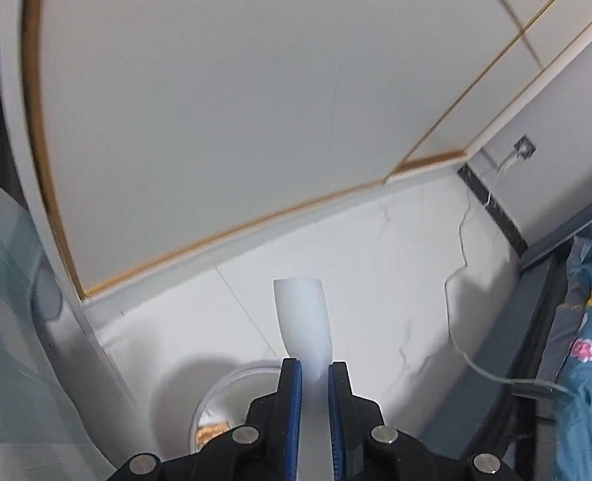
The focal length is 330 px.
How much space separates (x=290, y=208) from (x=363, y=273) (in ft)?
0.908

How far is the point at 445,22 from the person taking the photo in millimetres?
359

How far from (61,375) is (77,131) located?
0.431 m

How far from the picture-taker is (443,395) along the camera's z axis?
70.6cm

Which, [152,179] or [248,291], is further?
[248,291]

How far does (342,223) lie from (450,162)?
0.639 metres

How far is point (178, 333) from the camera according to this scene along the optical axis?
1.816 ft

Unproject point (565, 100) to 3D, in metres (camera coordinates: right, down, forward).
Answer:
(1.065, -0.628, 0.921)

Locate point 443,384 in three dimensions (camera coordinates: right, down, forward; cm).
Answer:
(37.6, 35.8, 72.4)

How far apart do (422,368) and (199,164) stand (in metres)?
0.683

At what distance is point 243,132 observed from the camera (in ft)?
1.204

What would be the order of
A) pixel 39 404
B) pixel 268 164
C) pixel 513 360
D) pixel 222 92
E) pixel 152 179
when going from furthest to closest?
pixel 513 360 → pixel 268 164 → pixel 152 179 → pixel 222 92 → pixel 39 404

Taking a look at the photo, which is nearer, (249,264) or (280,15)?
(280,15)

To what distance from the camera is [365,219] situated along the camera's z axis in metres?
0.935

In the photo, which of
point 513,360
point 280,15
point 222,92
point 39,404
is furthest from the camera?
point 513,360

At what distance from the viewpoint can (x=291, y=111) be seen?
385 millimetres

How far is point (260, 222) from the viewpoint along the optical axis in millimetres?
619

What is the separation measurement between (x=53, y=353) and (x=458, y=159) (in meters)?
1.456

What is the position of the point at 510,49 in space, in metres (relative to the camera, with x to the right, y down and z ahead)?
(0.470, -0.460, 0.545)

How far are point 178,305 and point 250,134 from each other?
1.175 feet

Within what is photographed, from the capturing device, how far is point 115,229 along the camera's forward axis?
351 millimetres

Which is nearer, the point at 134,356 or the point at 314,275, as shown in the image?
the point at 134,356

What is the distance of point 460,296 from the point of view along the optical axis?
0.938 m
